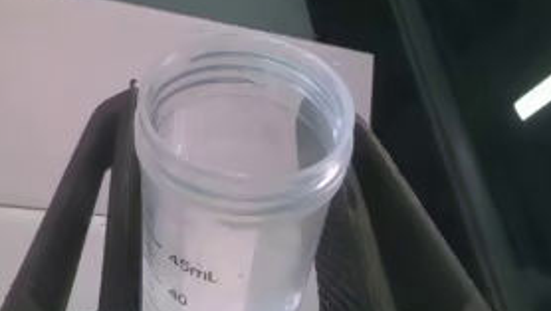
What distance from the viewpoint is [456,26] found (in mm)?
4177

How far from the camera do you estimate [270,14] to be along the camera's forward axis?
14.122 ft

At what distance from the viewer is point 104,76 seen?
3.878 feet

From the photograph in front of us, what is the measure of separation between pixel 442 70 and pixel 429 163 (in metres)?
0.58

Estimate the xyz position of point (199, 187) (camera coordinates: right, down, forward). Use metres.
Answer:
(-0.012, 0.005, 0.096)

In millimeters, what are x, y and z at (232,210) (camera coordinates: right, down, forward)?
(-7, 8, 98)

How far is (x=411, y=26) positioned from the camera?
13.308 feet

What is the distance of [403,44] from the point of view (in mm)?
4069

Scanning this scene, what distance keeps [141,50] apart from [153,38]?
0.04 m

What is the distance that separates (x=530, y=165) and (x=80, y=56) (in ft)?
9.99

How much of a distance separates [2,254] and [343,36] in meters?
3.63

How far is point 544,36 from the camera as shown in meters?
3.68

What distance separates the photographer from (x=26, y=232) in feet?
3.42

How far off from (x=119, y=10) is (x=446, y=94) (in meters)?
3.00

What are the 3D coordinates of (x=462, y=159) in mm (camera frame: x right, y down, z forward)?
(1008, 20, 3753)

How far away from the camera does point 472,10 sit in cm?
405.5

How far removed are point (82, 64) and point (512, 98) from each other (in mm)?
3103

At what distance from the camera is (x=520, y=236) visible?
12.104 feet
